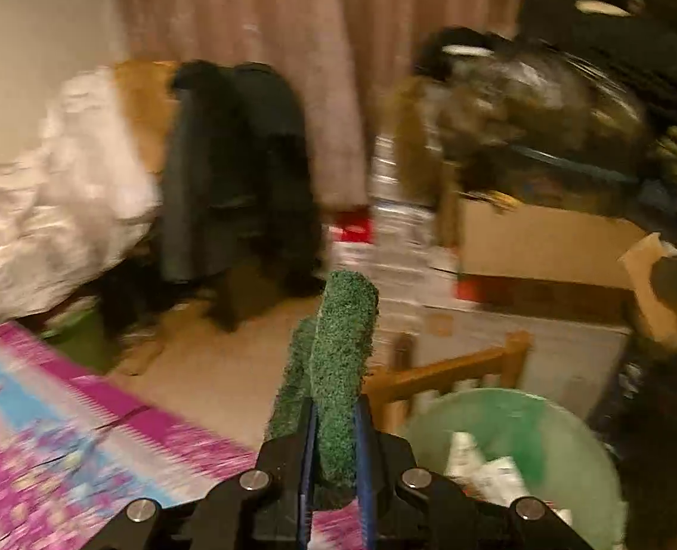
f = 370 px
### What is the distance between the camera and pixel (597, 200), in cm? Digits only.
54.2

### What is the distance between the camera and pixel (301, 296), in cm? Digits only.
165.4

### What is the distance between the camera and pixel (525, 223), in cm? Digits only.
58.5

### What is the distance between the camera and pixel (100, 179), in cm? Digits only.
117.7

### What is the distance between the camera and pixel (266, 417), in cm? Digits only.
104.2

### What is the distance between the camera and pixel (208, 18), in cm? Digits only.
128.4

